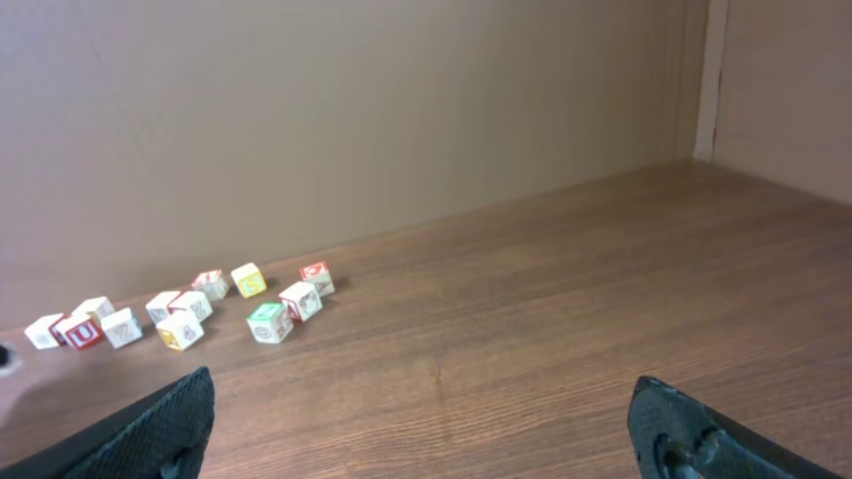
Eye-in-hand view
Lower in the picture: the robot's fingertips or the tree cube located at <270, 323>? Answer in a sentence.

The robot's fingertips are lower in the picture.

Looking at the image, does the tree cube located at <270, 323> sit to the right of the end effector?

Nope

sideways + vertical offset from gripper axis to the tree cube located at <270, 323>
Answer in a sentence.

It's 152 mm left and 185 mm down.

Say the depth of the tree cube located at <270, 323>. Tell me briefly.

Roughly 429 mm.

